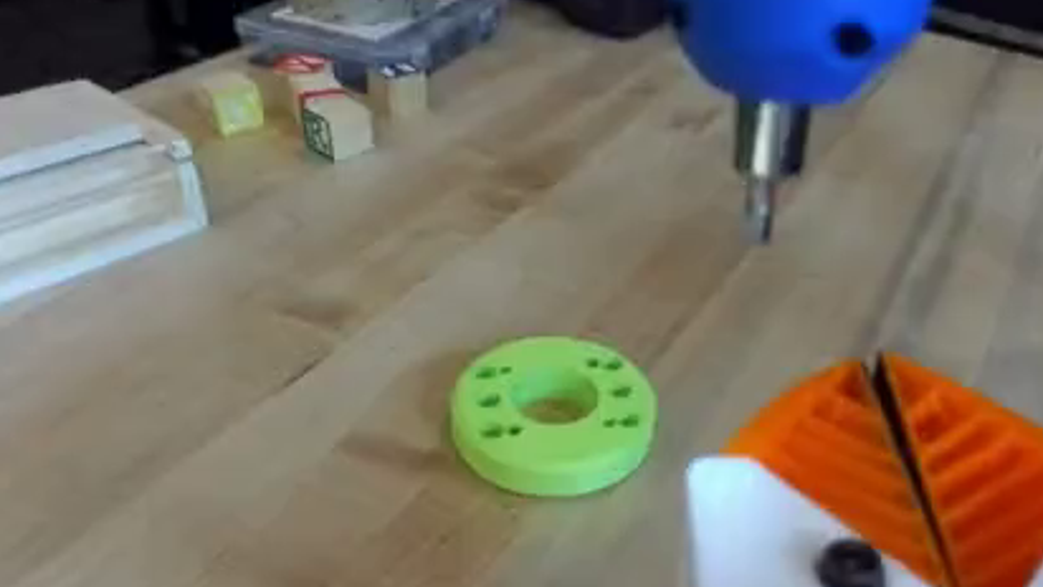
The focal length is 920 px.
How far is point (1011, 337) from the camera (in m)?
0.502
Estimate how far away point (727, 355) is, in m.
0.465
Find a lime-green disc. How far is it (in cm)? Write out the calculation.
Position in the image: (553, 403)
Edges: (451, 416), (654, 416)
Size in the image = 654 - 451 = 203 px
Physical size ≈ 8.5 cm
Distance from the camera = focal length × physical size / size in the image = 920 × 8.5 / 203 = 38.5 cm
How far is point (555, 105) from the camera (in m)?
0.692
